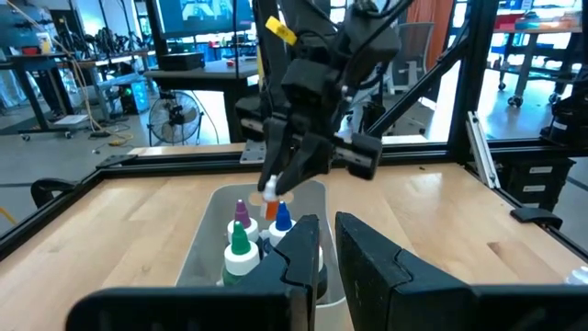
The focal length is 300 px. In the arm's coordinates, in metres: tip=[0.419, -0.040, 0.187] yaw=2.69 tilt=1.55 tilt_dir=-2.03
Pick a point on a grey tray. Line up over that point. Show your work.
Grey tray: pixel (205, 258)
Spot straight below the gripper: below the picture
Error right in the picture ≈ -0.103 m
Error up in the picture ≈ 0.144 m
Picture right, in the arm's axes = (cos(yaw), sin(yaw)) = (cos(2.69), sin(2.69)) = (-0.900, 0.436)
Picture up, in the arm's axes = (-sin(yaw), cos(yaw)) = (-0.436, -0.900)
Move = error right × picture right + error up × picture up = -0.103 × (-0.900, 0.436) + 0.144 × (-0.436, -0.900) = (0.030, -0.175) m
Goal = tip + move = (0.419, -0.040) + (0.030, -0.175) = (0.449, -0.215) m
Length of the move = √(0.030² + (-0.175)²) = 0.178 m
Already lined up (within 0.02 m)? 0.178 ≥ 0.02, so no
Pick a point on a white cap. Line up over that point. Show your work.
White cap: pixel (240, 265)
Spot straight below the gripper: below the picture
Error right in the picture ≈ -0.056 m
Error up in the picture ≈ 0.091 m
Picture right, in the arm's axes = (cos(yaw), sin(yaw)) = (cos(2.69), sin(2.69)) = (-0.900, 0.436)
Picture up, in the arm's axes = (-sin(yaw), cos(yaw)) = (-0.436, -0.900)
Move = error right × picture right + error up × picture up = -0.056 × (-0.900, 0.436) + 0.091 × (-0.436, -0.900) = (0.011, -0.106) m
Goal = tip + move = (0.419, -0.040) + (0.011, -0.106) = (0.430, -0.146) m
Length of the move = √(0.011² + (-0.106)²) = 0.107 m
Already lined up (within 0.02 m)? 0.107 ≥ 0.02, so no
